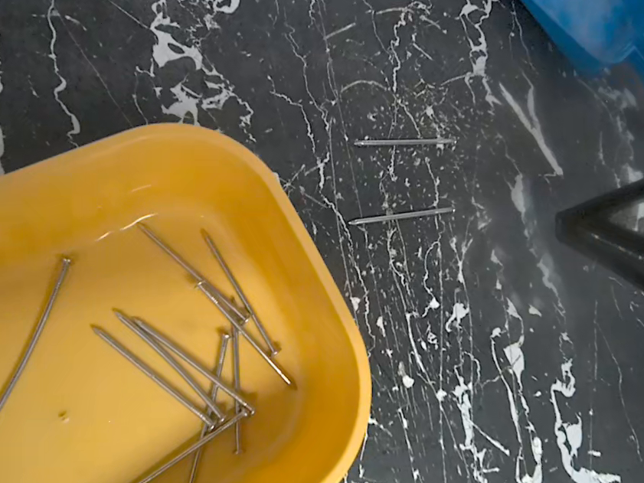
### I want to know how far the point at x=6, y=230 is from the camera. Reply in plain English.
Relative to the camera, the point at x=6, y=230 sits at a depth of 0.220 m.

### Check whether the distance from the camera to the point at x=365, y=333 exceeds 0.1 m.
Yes.

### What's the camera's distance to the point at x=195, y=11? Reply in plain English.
In camera coordinates, the point at x=195, y=11 has a depth of 0.316 m.

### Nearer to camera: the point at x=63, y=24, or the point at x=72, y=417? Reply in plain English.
Of the two, the point at x=63, y=24 and the point at x=72, y=417, the one nearest the camera is the point at x=72, y=417.

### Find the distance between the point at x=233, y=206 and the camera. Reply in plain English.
Measured from the camera, the point at x=233, y=206 is 0.265 m away.

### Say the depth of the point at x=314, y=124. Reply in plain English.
From the lens, the point at x=314, y=124 is about 0.320 m away.

